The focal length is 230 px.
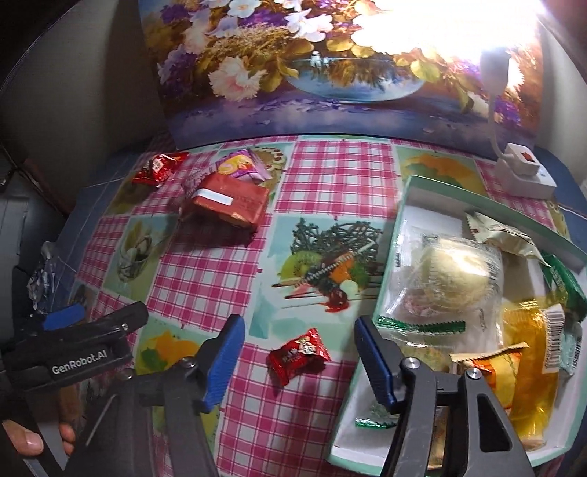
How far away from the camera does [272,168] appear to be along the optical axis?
255 millimetres

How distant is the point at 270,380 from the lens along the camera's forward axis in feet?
0.498

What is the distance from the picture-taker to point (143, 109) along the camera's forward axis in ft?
1.188

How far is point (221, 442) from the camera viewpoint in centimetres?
13.1

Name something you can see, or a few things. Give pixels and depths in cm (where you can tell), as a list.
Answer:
- mint-green box (397,223): 15.9 cm
- flower painting (330,66): 19.5 cm
- red switch (528,157)
- small red candy (298,355): 14.3 cm

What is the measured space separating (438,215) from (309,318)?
15.4 centimetres

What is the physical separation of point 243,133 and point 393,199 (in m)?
0.236

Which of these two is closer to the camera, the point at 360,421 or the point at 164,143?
the point at 360,421

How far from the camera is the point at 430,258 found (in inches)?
5.22

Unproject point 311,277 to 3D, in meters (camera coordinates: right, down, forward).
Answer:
(0.012, 0.016, 0.184)

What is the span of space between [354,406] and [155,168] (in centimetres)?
36.0

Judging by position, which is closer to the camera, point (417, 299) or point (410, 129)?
point (417, 299)

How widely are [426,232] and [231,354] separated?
15.5cm

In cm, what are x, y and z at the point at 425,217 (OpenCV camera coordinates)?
(11.9, -3.8, 18.5)

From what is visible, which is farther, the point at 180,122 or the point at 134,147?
the point at 134,147

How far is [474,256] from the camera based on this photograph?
120 mm

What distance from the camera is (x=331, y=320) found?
165mm

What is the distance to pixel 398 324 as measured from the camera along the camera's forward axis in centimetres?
14.2
